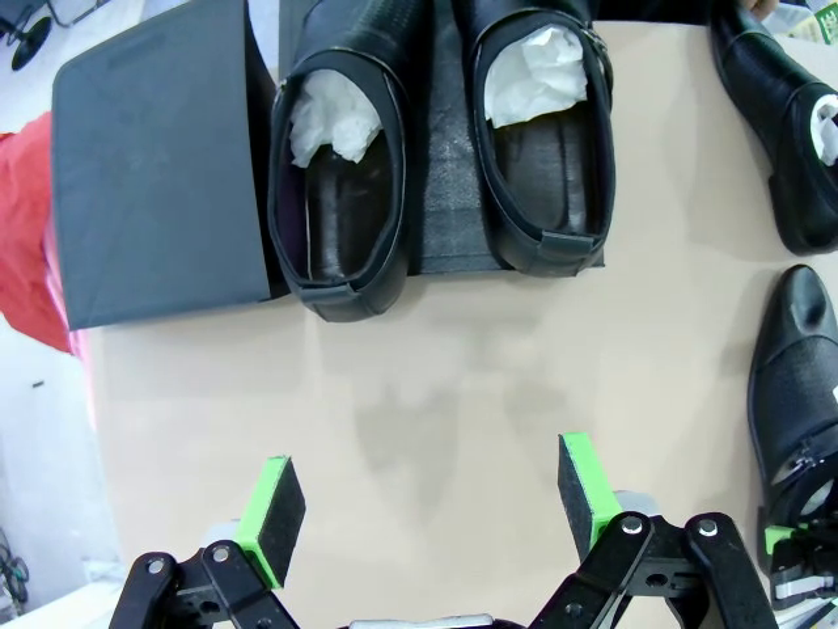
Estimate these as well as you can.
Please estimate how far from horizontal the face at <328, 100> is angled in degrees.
about 70°
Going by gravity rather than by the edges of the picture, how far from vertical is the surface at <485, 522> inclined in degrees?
about 90°
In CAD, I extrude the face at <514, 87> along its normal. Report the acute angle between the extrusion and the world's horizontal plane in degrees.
about 9°
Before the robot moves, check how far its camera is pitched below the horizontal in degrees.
about 81°
